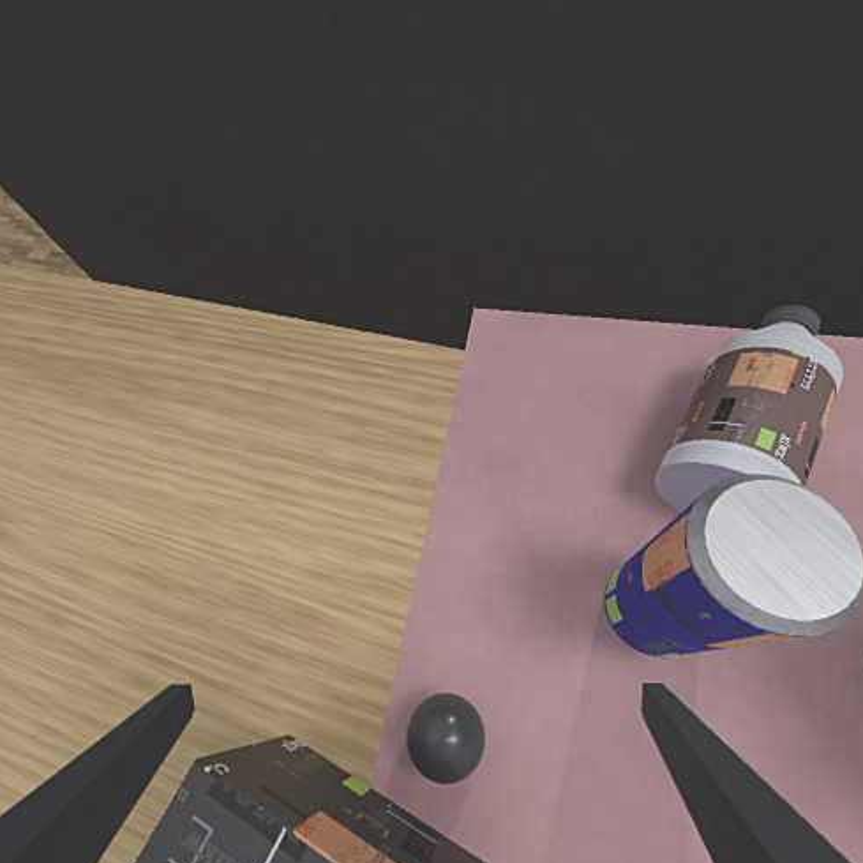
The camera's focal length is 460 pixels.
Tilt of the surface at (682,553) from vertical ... 1 degree
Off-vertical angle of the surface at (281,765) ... 0 degrees
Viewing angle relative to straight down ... 30 degrees
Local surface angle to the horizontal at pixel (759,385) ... 18 degrees
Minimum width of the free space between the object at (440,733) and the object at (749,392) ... 16.2 centimetres
